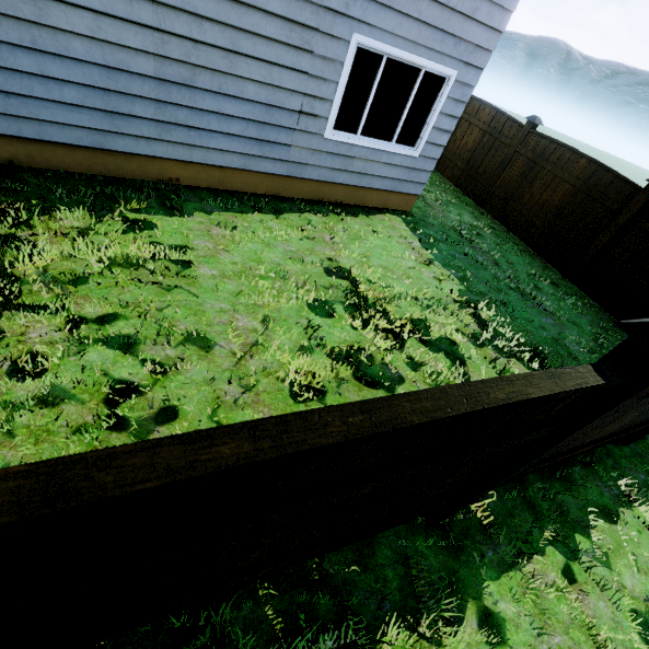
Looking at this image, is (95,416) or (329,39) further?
(329,39)

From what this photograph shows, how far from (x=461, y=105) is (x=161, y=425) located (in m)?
6.82

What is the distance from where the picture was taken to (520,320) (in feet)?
18.9

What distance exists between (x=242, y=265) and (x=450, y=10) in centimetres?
475

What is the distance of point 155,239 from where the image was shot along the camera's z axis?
4.40 metres

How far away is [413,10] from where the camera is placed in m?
4.78

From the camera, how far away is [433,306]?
5009 millimetres

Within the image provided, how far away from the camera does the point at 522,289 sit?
657 centimetres

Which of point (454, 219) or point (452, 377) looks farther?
point (454, 219)

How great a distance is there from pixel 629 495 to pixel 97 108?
7.62 meters

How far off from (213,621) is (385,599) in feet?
3.60

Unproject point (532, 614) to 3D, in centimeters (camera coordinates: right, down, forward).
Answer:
(156, 217, 269)

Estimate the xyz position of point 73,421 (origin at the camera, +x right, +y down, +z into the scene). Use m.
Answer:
(-1.84, 0.71, 2.57)

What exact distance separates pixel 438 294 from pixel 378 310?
134cm

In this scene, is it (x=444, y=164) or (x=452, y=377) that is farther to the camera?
(x=444, y=164)

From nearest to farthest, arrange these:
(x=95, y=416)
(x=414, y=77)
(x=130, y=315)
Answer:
(x=95, y=416), (x=130, y=315), (x=414, y=77)

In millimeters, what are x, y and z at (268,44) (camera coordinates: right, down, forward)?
(-731, -3676, 4493)

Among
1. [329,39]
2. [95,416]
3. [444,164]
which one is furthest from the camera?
[444,164]

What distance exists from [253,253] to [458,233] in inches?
192

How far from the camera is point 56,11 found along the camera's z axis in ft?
11.9

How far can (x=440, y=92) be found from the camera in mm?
5822

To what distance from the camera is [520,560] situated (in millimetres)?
2927

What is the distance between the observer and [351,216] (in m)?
6.61
